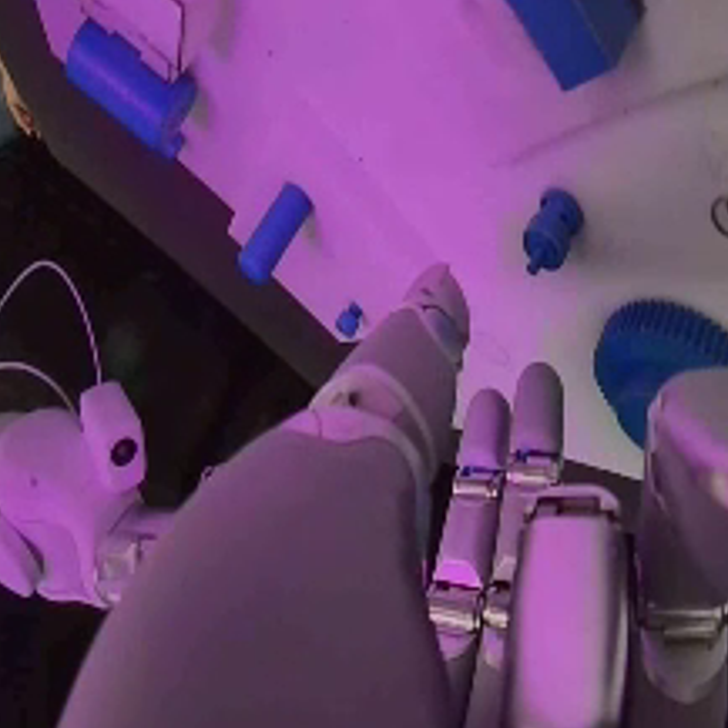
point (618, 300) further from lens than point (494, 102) yes
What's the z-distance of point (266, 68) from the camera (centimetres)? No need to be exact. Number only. 16
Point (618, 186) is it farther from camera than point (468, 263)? no
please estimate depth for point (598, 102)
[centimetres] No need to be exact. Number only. 9
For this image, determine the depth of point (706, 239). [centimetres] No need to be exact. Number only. 10
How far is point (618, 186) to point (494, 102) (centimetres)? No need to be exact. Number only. 4
